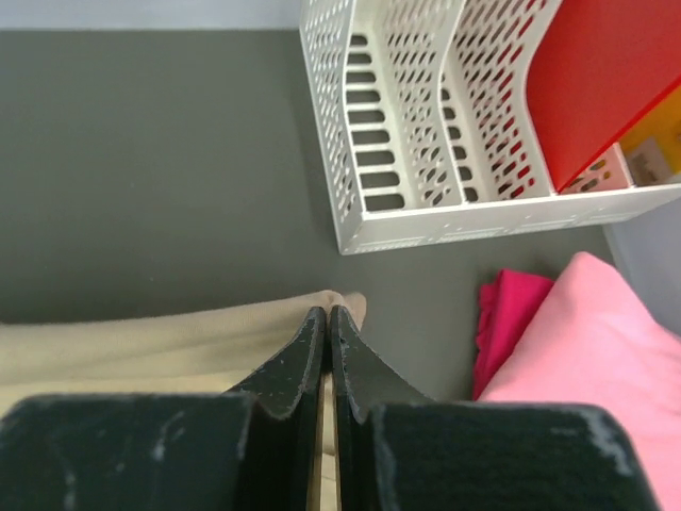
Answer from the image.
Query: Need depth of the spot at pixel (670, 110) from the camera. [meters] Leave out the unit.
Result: 0.348
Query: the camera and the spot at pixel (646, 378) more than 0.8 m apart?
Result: No.
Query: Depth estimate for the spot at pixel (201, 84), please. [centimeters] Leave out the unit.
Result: 39.9
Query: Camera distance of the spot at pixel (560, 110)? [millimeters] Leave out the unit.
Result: 322
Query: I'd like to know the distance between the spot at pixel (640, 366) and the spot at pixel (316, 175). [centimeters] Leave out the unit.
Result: 32.1
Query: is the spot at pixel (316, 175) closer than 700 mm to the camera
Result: Yes.
